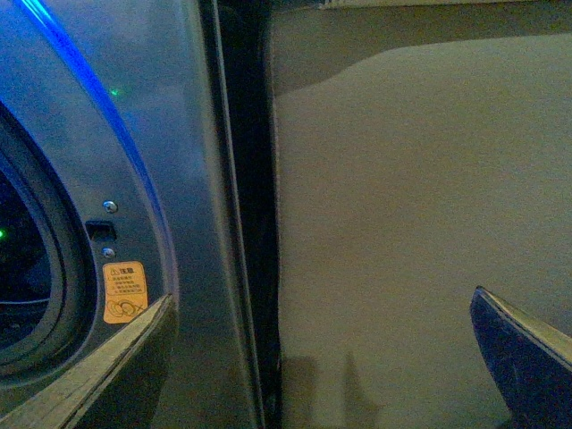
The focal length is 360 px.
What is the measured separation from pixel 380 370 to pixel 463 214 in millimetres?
160

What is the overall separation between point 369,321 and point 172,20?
24.3 centimetres

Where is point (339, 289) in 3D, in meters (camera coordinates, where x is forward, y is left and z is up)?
(0.270, -0.040, -0.053)

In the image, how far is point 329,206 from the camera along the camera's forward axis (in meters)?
0.235

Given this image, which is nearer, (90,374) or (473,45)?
(90,374)

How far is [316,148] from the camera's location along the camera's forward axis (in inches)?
8.52

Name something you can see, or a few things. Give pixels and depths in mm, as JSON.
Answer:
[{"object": "sticker", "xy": [124, 291], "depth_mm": 267}, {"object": "beige panel", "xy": [420, 205], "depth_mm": 229}]

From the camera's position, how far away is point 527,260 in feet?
0.795

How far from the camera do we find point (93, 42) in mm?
174

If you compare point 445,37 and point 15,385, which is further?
point 15,385

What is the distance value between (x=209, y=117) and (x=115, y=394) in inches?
6.03

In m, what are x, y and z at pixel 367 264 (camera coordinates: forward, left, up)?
(0.256, -0.058, -0.033)

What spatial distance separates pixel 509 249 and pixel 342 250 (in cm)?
11.3

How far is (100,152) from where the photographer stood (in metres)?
0.207

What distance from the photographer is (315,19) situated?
18.4cm

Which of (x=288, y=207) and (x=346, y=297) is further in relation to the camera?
(x=346, y=297)

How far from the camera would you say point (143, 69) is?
0.179 m

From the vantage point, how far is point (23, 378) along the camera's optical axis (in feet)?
1.133
